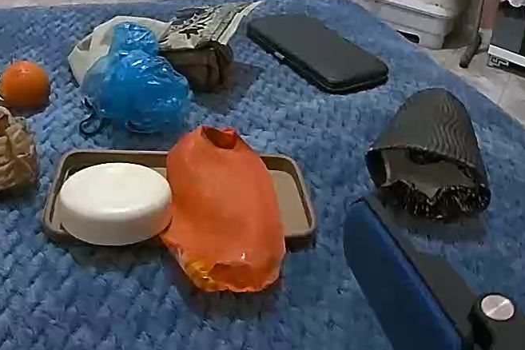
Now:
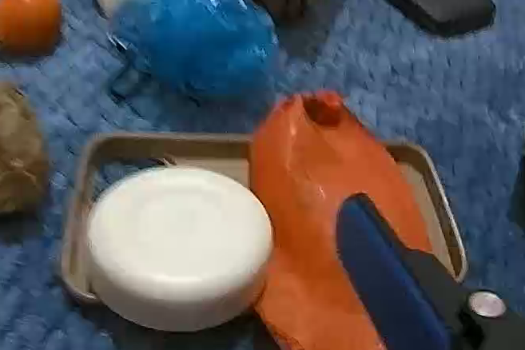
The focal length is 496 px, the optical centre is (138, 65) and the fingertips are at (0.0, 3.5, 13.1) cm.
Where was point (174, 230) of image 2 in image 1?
[110, 189]
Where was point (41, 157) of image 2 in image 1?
[34, 156]
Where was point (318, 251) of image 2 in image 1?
[201, 206]
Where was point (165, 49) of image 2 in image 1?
[114, 100]
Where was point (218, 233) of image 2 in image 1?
[136, 191]
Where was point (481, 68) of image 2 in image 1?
[364, 112]
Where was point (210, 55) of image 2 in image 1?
[142, 102]
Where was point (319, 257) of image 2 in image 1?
[201, 210]
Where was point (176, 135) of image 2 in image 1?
[120, 151]
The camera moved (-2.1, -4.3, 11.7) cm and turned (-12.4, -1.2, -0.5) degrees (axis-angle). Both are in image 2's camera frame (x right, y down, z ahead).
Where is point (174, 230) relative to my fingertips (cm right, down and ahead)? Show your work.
In image 1: (110, 189)
Lens distortion: small
With the camera's turn undone = (110, 189) rotated by (12.4, 1.2, 0.5) degrees = (121, 79)
Parallax in y = 79 − 230 = -151 px
Pixels from centre = 79 − 65 = 14 px
Depth = (focal length × move down − pixels from centre × move ahead) ÷ parallax = (496 × (-4.3) − 14 × 11.7) ÷ (-151) = (-2132.8 − 163.8) ÷ (-151) = -2296.6 ÷ (-151) = 15.2 cm
Right of the camera ≈ 1.2 cm
Down from the camera ≈ 5.3 cm
From the fingertips = (right, down, depth) − fingertips = (1.2, 5.3, 15.2) − (0.0, 3.5, 13.1) = (1.2, 1.8, 2.1) cm
If I closed now, would that point be between the fingertips? no
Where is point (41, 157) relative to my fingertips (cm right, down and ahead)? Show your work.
In image 1: (34, 156)
Lens distortion: small
With the camera's turn undone = (34, 156) rotated by (12.4, 1.2, 0.5) degrees = (46, 47)
Parallax in y = 47 − 157 = -110 px
Pixels from centre = 47 − 65 = -18 px
Depth = (focal length × move down − pixels from centre × move ahead) ÷ parallax = (496 × (-4.3) − (-18) × 11.7) ÷ (-110) = (-2132.8 − (-210.6)) ÷ (-110) = -1922.2 ÷ (-110) = 17.5 cm
Right of the camera = (x − centre x) × depth ÷ focal length = (41 − 138) × 17.5 ÷ 496 = -3.4 cm
Down from the camera = (y − centre y) × depth ÷ focal length = (157 − 65) × 17.5 ÷ 496 = 3.2 cm
From the fingertips = (right, down, depth) − fingertips = (-3.4, 3.2, 17.5) − (0.0, 3.5, 13.1) = (-3.4, -0.3, 4.4) cm
If I closed now, would that point be between the fingertips? no
